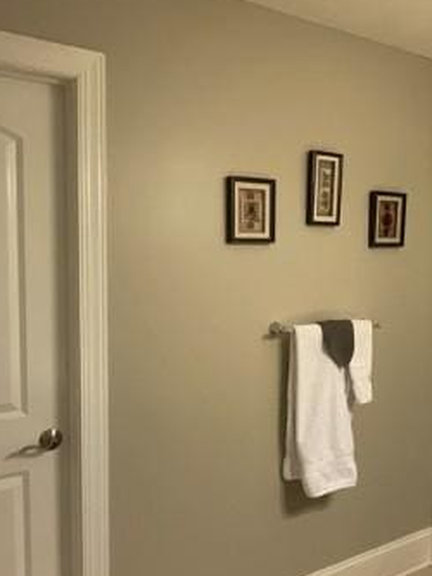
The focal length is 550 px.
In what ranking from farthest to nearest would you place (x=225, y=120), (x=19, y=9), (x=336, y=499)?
(x=336, y=499) → (x=225, y=120) → (x=19, y=9)

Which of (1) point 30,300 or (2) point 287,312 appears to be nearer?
(1) point 30,300

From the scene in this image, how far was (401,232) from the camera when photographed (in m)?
2.28

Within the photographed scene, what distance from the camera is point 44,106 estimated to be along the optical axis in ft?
5.50

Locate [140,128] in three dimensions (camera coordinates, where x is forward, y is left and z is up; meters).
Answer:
(1.73, 0.22, 0.49)

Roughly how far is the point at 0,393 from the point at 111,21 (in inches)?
44.8

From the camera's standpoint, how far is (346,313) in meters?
2.19

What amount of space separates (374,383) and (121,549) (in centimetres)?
117

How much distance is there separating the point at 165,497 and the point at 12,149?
3.91 feet

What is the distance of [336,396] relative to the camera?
206 cm

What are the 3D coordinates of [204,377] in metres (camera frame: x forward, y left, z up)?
(1.90, 0.03, -0.31)

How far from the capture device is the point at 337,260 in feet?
7.02

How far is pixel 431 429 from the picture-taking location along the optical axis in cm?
249

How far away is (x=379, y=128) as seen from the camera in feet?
7.20

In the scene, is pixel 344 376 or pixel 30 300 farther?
pixel 344 376

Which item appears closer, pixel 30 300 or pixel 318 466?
pixel 30 300

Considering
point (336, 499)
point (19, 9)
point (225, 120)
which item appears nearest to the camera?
point (19, 9)

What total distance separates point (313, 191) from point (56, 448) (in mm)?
1241

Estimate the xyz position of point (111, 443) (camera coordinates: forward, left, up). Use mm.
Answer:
(1763, 316, -486)

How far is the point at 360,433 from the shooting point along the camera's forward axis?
2.27 meters

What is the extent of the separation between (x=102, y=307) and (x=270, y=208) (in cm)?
68

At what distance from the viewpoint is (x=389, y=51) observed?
2.19m

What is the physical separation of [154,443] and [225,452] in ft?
0.91
